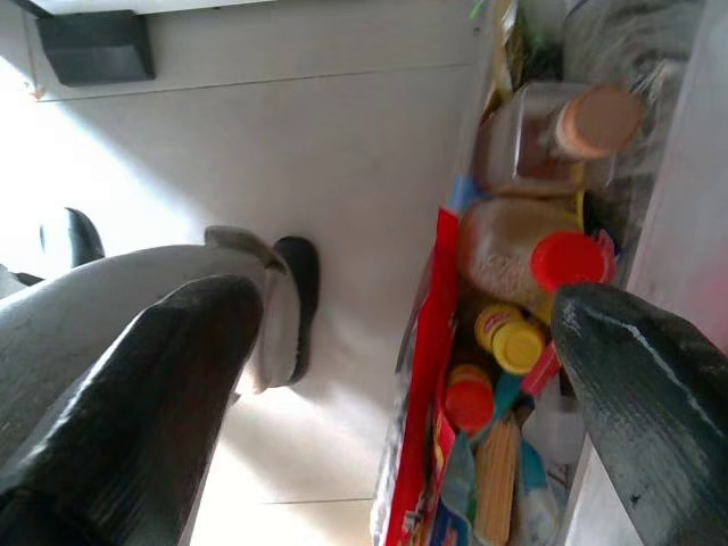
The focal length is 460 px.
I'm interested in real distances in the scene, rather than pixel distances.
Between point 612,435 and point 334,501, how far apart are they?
710 mm

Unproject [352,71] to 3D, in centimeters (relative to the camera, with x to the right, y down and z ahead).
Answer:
(-1.2, -26.0, 60.1)

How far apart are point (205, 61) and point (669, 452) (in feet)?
2.188

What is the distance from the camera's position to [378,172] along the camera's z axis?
620 millimetres

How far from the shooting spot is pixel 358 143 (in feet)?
2.020

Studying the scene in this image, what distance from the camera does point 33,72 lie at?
620 millimetres

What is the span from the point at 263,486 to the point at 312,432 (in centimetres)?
12.0

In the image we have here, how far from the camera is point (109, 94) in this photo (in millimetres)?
618

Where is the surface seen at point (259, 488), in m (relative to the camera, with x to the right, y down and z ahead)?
(-0.156, 0.337, 0.706)

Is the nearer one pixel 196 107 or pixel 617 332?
pixel 617 332

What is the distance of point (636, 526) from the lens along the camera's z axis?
0.239ft

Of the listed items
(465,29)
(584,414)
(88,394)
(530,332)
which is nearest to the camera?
(88,394)

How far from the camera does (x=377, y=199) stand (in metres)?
0.626

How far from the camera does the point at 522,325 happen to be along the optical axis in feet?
0.961

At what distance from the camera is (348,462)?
2.262ft

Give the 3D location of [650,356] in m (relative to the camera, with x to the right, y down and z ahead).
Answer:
(0.043, 0.013, 0.069)

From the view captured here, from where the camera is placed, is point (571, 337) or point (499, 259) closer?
point (571, 337)

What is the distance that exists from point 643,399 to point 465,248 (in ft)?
0.813

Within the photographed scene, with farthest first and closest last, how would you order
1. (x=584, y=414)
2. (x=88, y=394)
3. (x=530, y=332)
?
1. (x=530, y=332)
2. (x=584, y=414)
3. (x=88, y=394)

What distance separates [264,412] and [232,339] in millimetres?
638

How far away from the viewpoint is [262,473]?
0.701 meters

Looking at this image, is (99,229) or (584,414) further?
(99,229)

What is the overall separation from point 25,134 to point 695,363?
78.9cm
